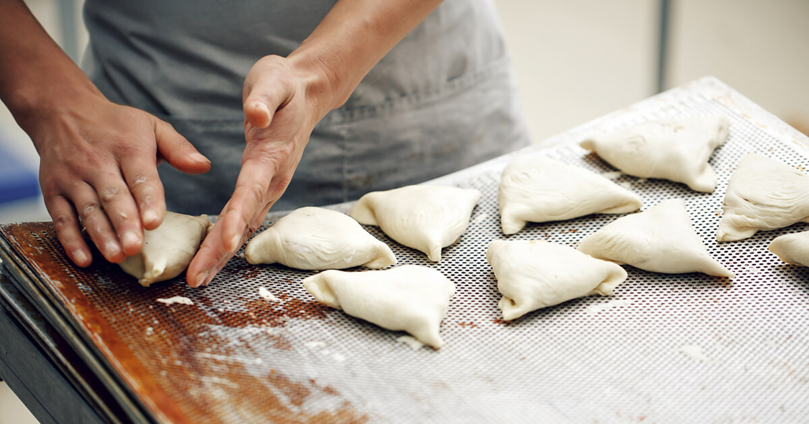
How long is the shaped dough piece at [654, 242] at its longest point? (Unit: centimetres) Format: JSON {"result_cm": 12.5}
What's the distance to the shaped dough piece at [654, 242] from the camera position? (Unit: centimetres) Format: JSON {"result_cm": 61.7}
